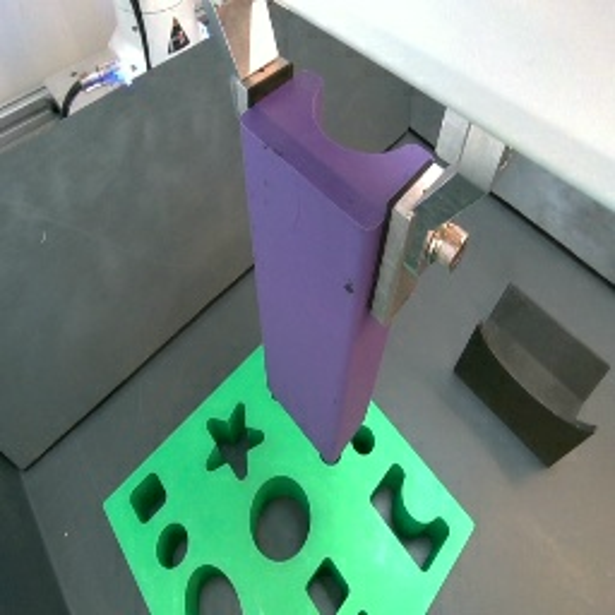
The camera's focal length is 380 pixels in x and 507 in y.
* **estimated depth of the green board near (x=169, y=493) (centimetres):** 33.2
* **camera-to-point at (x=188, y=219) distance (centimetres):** 45.2
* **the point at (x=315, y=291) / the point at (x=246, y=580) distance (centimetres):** 23.4
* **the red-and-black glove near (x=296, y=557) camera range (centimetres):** Not visible.
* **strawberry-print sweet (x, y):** Strawberry-print sweet not visible.
